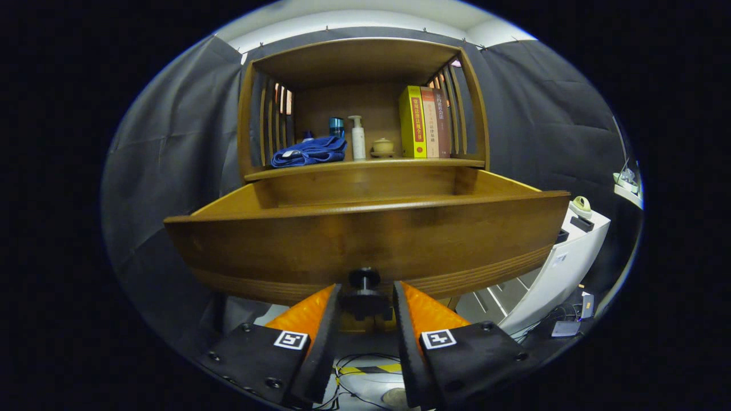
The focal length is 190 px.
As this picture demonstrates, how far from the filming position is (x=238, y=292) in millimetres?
169

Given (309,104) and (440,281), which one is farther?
(309,104)

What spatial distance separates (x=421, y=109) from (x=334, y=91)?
0.394m

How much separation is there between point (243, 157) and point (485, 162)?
1.872ft

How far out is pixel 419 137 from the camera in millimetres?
521

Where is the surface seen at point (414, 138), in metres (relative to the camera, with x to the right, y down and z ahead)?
(0.135, -0.263, 0.524)

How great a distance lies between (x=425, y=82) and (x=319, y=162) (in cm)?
61.1

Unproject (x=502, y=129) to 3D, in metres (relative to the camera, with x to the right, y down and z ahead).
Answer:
(0.892, -0.653, 0.904)

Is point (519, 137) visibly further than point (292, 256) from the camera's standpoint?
Yes

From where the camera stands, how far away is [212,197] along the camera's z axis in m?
0.766

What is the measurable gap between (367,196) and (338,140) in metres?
0.239

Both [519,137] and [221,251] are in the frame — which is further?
[519,137]

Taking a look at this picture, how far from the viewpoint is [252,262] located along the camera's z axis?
150 mm

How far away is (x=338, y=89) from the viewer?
0.608m

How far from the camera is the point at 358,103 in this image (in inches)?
24.94

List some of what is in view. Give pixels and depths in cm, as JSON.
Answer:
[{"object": "folded blue cloth", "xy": [309, 152], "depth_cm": 44.4}, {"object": "countertop", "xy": [435, 163], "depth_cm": 37.1}, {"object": "white pump bottle", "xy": [358, 138], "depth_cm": 64.5}, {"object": "wooden drawer", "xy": [365, 240], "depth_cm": 14.3}, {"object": "blue jar", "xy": [336, 125], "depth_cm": 61.2}, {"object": "small tan lidded pot", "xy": [383, 147], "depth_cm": 62.3}]

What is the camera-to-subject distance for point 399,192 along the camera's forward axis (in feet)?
1.628

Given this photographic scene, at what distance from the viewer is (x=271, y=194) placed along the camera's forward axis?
46.5cm
